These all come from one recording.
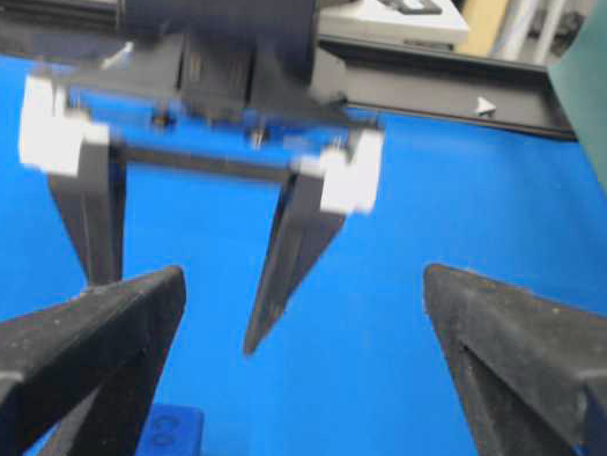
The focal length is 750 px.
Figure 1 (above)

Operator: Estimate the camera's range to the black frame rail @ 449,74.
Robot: It's roughly 0.901 metres from the lens.
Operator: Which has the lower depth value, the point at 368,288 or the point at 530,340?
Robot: Looks like the point at 530,340.
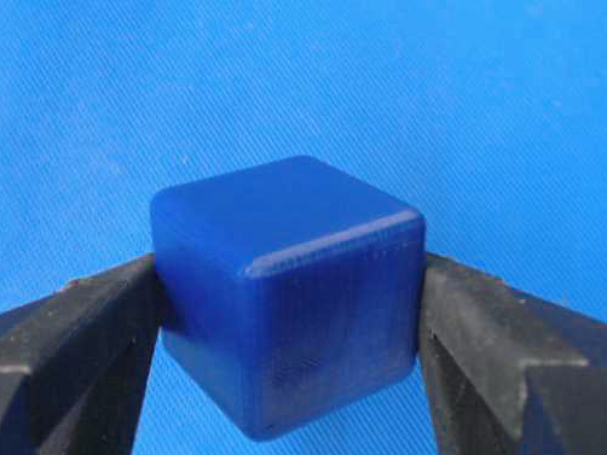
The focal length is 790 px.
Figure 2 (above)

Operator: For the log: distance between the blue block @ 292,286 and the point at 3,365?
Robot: Looks like 0.044 metres.
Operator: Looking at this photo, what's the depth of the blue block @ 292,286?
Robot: Somewhere near 0.119 metres.
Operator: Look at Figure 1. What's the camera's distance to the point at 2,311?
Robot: 0.492 metres.
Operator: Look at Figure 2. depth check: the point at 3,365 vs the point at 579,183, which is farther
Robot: The point at 579,183, it's more distant.
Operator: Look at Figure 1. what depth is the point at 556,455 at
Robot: Roughly 0.116 metres.
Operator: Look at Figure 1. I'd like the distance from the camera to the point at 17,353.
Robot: Depth: 0.097 metres.
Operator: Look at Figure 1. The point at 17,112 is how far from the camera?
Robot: The camera is 0.682 metres from the point at 17,112.
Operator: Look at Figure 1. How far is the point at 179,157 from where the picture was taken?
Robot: Approximately 0.269 metres.
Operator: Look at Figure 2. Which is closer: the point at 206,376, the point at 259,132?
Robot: It looks like the point at 206,376 is nearer.
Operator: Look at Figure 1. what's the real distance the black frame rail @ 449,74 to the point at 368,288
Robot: roughly 0.413 metres
